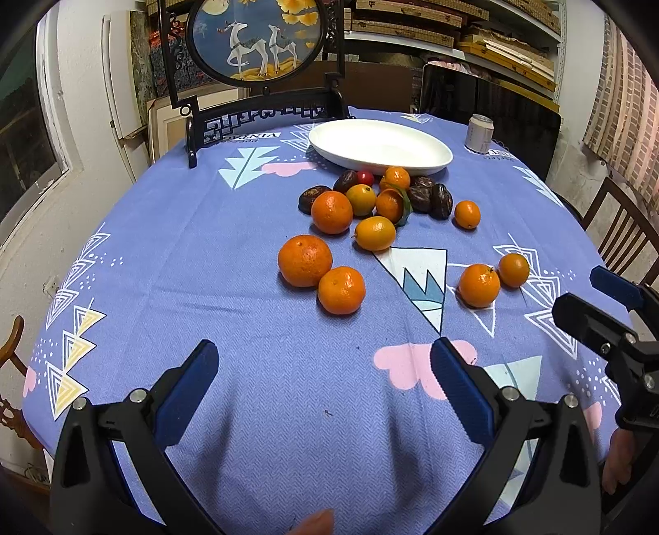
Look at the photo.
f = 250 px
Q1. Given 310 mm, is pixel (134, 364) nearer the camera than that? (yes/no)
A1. Yes

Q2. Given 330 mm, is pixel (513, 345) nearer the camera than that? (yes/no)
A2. Yes

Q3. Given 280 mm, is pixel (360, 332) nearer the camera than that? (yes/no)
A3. Yes

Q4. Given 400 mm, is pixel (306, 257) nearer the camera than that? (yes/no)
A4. Yes

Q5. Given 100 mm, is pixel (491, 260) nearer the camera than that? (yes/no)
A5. No

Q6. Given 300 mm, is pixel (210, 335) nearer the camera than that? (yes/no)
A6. Yes

